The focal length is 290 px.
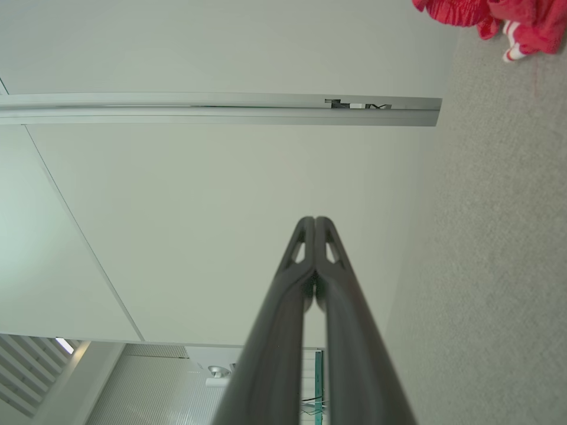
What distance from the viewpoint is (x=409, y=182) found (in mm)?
725

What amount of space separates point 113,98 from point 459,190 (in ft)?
2.45

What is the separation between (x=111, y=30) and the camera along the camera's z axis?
2.014 ft

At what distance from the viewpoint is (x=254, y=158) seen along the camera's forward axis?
2.442 feet

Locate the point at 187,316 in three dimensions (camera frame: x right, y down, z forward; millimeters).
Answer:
(-361, 393, 1155)

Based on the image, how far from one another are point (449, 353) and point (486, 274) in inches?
4.49

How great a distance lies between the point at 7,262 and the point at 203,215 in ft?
2.51

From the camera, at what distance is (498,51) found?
0.21 m

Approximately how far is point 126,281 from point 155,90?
2.270ft

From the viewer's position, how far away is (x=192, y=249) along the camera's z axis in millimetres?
955

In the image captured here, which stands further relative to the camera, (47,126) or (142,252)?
(142,252)

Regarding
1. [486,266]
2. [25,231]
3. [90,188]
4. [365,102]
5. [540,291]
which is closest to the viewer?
[540,291]

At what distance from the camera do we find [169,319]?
1.18 meters

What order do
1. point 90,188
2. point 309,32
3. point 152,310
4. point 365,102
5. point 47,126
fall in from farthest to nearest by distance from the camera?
point 152,310
point 90,188
point 47,126
point 365,102
point 309,32

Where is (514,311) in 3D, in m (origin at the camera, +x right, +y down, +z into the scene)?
(0.161, 0.070, 0.183)

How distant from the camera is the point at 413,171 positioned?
70.6 centimetres

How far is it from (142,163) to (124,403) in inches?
98.73

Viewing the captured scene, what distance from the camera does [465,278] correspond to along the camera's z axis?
251 millimetres

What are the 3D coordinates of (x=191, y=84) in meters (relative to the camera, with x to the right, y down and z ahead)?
(-0.200, -0.283, 0.659)

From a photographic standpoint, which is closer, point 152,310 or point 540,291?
point 540,291

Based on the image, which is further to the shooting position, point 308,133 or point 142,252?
point 142,252

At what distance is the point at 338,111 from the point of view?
65.1 cm

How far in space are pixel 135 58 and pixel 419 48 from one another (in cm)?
59.4
